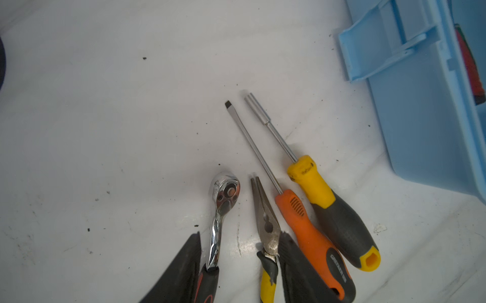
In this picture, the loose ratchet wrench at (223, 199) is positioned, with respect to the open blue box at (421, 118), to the left.
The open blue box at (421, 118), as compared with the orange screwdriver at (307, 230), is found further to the right in the image.
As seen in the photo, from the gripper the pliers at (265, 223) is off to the right.
